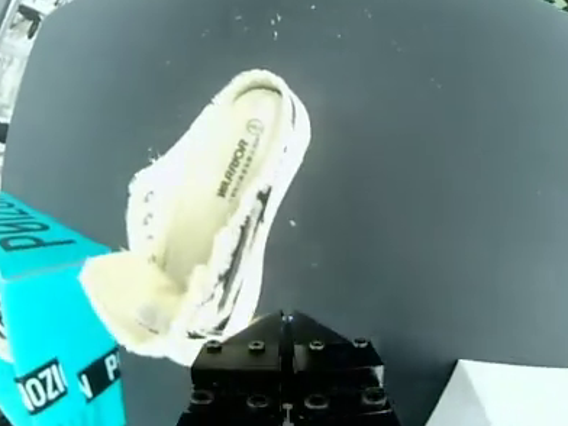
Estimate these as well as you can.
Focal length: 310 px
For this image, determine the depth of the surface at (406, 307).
Roughly 9.3 in.
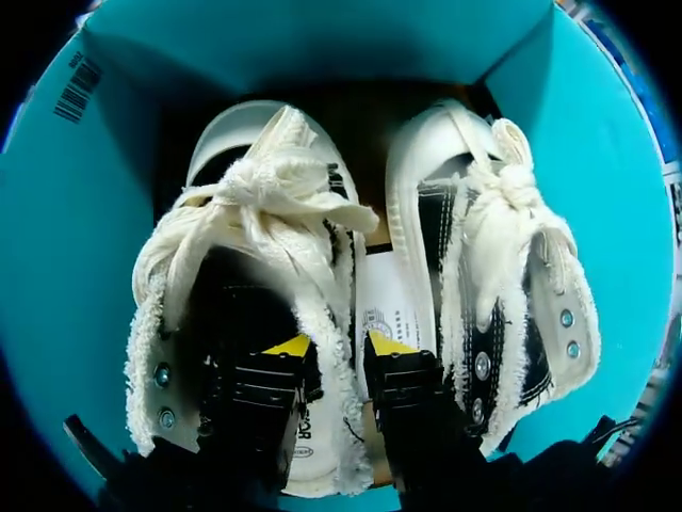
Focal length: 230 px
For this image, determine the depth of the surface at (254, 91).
Roughly 5.2 in.
